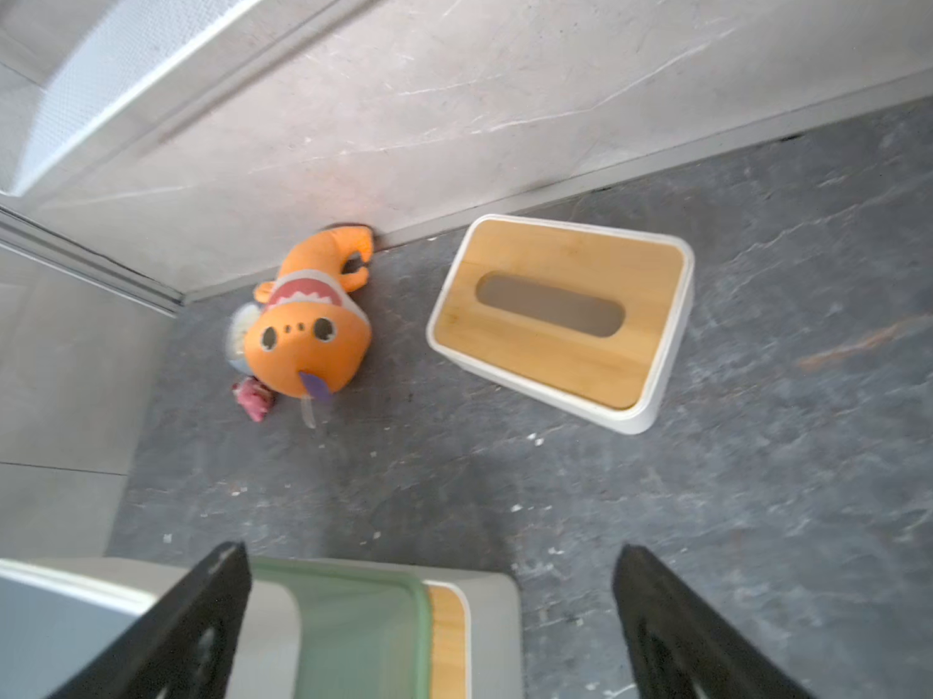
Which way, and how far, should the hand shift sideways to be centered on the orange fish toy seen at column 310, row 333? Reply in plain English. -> Taken left-right from the claw, the orange fish toy seen at column 310, row 333 is located 12.4 cm left.
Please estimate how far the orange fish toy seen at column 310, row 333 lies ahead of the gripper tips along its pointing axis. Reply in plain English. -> Ignoring sideways offset, the orange fish toy seen at column 310, row 333 is ahead of the fingertips along the tool axis by 29.4 cm.
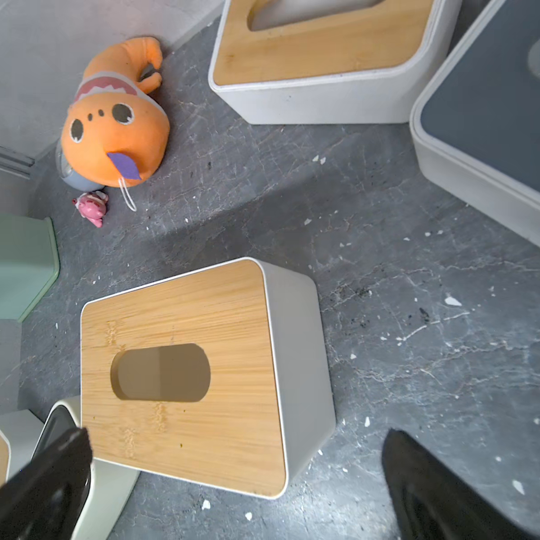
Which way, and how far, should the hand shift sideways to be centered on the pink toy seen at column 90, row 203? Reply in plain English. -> Taken left-right from the claw, the pink toy seen at column 90, row 203 is located 22.0 cm left.
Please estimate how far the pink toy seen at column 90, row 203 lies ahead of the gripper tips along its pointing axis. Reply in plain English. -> Ignoring sideways offset, the pink toy seen at column 90, row 203 is ahead of the fingertips along the tool axis by 36.6 cm.
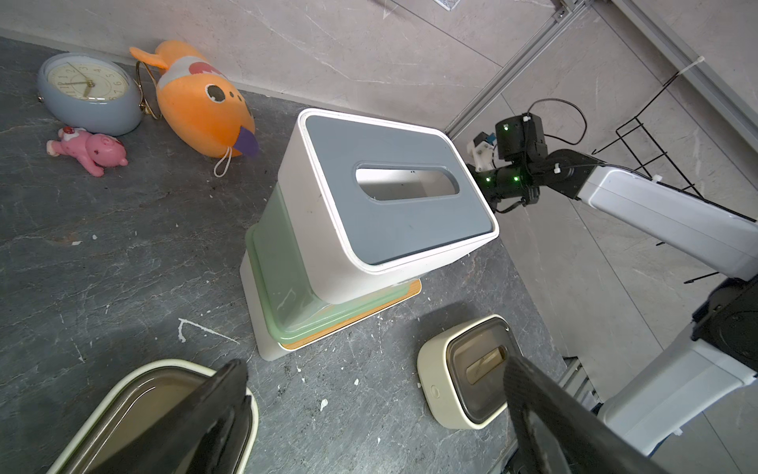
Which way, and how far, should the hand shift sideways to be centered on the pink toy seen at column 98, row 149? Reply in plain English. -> Taken left-right from the claw, the pink toy seen at column 98, row 149 is located 32.0 cm left.
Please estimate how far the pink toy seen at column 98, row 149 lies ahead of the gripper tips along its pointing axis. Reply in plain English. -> Ignoring sideways offset, the pink toy seen at column 98, row 149 is ahead of the fingertips along the tool axis by 24.6 cm.
